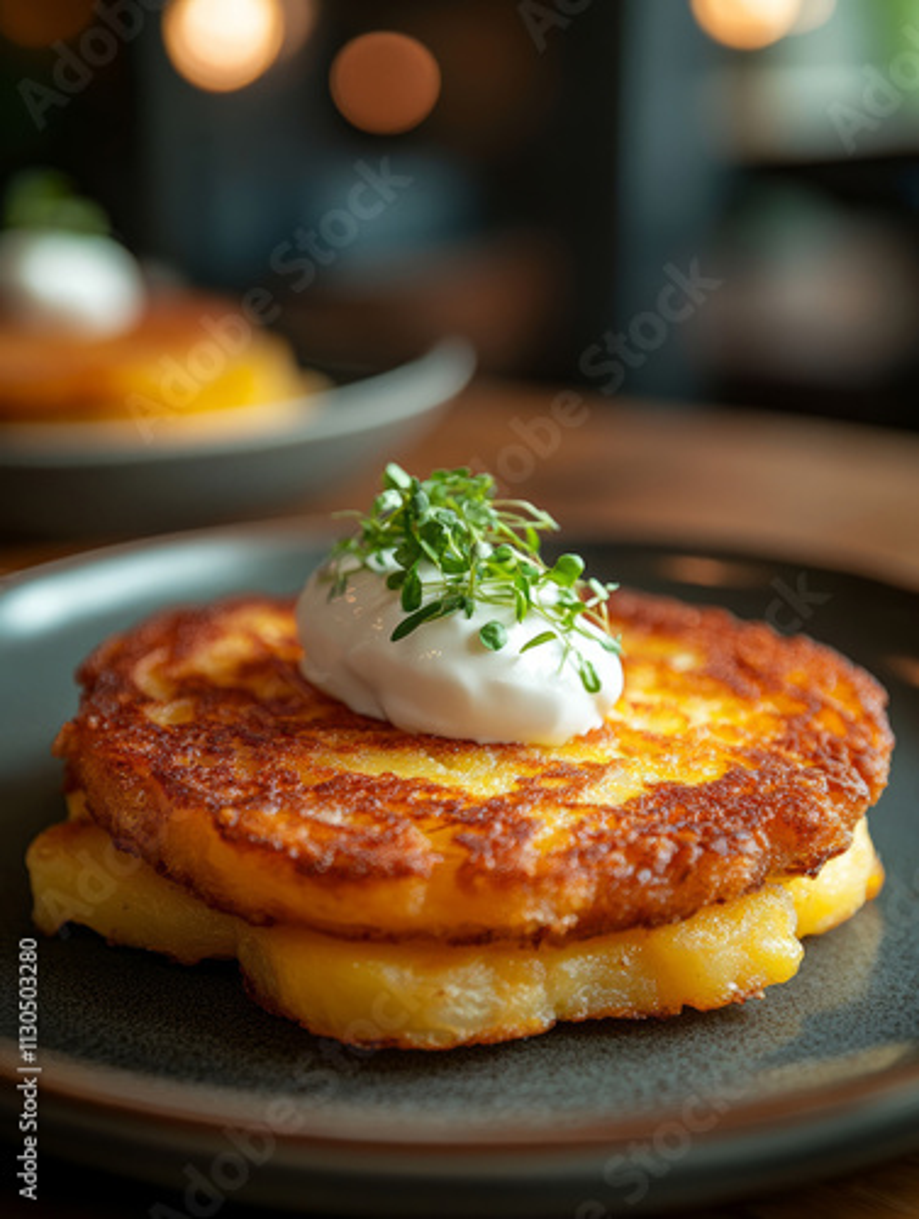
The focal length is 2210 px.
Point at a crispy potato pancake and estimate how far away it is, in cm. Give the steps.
Pixel: (454, 973)
Endpoints: (37, 922), (849, 915)
Span in pixels = √((849 − 37)² + (922 − 915)²) = 812 px
Real span ≈ 10.3 cm
Distance from the camera = focal length × real span ÷ span in pixels = 2210 × 10.3 ÷ 812 = 28.0 cm
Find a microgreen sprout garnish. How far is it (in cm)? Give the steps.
Pixel: (474, 564)
Endpoints: (347, 513), (617, 639)
Span in pixels = √((617 − 347)² + (639 − 513)²) = 298 px
Real span ≈ 4.3 cm
Distance from the camera = focal length × real span ÷ span in pixels = 2210 × 4.3 ÷ 298 = 31.9 cm
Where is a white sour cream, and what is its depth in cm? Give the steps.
Pixel: (447, 669)
Endpoints: (298, 630), (608, 708)
Span in pixels = √((608 − 298)² + (708 − 630)²) = 320 px
Real span ≈ 4.4 cm
Distance from the camera = focal length × real span ÷ span in pixels = 2210 × 4.4 ÷ 320 = 30.4 cm
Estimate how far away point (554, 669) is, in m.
0.30
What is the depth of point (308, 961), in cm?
27.5
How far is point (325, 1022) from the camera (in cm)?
27.4
